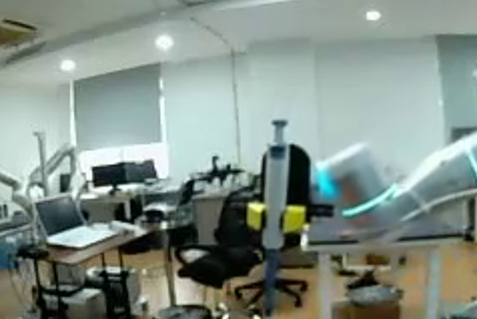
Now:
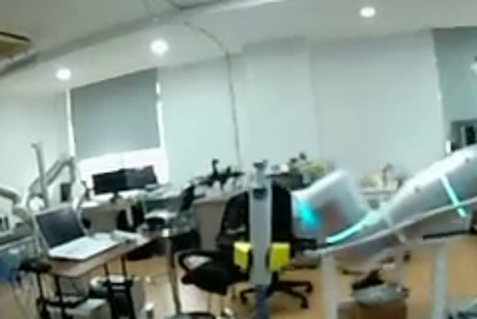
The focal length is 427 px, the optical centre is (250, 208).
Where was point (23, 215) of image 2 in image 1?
[22, 202]
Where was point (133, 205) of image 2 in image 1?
[132, 198]
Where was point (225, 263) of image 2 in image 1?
[222, 257]
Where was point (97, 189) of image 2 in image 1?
[95, 182]
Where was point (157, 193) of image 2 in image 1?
[156, 187]
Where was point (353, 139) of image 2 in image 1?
[354, 141]
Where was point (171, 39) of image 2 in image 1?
[176, 34]
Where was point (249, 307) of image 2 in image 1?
[243, 303]
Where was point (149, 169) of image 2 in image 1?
[149, 163]
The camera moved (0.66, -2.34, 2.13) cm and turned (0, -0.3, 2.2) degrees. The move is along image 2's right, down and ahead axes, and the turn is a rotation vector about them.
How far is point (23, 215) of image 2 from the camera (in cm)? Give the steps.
In image 1: (22, 202)
Lens distortion: too large to triangulate
Depth ~ 258.5 cm
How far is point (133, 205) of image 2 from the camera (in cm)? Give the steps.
In image 1: (132, 198)
Lens distortion: small
Without the rotation = (132, 198) rotated by (0, 0.3, -2.2) degrees = (134, 203)
Shift in y = 203 - 205 = -2 px, too small to triangulate
Depth ~ 544.3 cm
